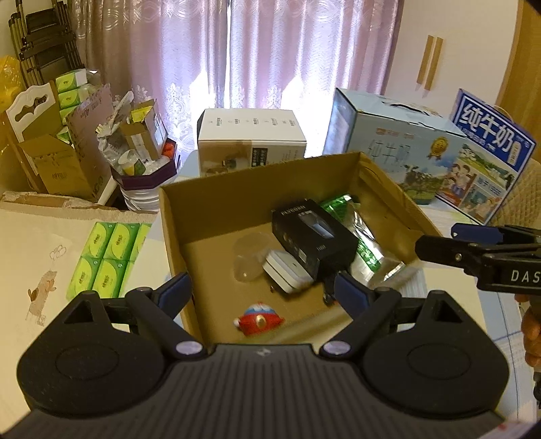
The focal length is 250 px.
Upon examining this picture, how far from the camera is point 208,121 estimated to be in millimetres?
420

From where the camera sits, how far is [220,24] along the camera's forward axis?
37.11 inches

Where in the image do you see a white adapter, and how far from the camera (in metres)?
(287,274), 0.320 metres

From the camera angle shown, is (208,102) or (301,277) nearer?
(301,277)

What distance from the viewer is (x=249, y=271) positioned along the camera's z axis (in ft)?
1.223

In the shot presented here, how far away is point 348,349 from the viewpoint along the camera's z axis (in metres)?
0.061

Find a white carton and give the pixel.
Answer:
(250, 149)

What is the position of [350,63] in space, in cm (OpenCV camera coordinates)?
(43.8, -79.3, 107.8)

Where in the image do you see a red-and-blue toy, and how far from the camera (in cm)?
[258, 323], 26.3 cm

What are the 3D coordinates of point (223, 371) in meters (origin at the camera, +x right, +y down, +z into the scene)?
(-0.010, 0.037, 0.053)

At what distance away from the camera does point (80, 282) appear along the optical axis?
1.640 ft

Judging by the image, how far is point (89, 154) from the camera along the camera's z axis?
31.05 inches

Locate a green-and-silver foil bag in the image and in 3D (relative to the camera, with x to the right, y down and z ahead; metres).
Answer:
(365, 243), at (0.157, 0.041, 0.376)

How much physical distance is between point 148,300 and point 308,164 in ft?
1.087

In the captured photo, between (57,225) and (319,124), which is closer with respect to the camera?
(57,225)

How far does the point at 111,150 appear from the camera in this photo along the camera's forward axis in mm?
800

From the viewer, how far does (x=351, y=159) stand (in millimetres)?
407

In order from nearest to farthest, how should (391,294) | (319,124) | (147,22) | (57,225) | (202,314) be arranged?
(391,294)
(202,314)
(57,225)
(147,22)
(319,124)

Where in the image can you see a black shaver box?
(312, 236)

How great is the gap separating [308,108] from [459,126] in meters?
0.996

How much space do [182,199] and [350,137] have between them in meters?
0.281

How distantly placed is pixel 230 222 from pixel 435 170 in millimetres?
432

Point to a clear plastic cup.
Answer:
(248, 257)
